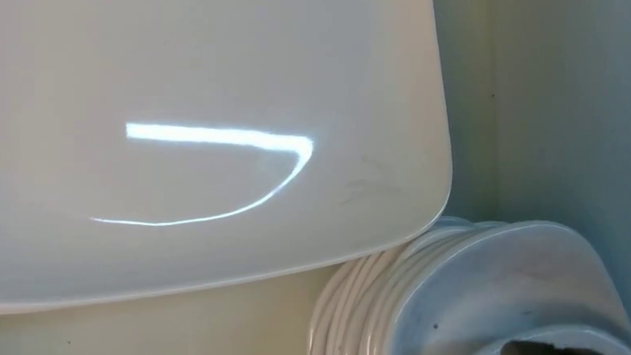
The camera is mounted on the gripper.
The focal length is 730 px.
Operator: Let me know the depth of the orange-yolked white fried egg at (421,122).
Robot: This photo doesn't show any orange-yolked white fried egg.
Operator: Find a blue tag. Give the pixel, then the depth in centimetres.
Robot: This photo doesn't show any blue tag.
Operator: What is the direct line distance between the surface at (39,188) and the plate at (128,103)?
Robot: around 4.5 centimetres
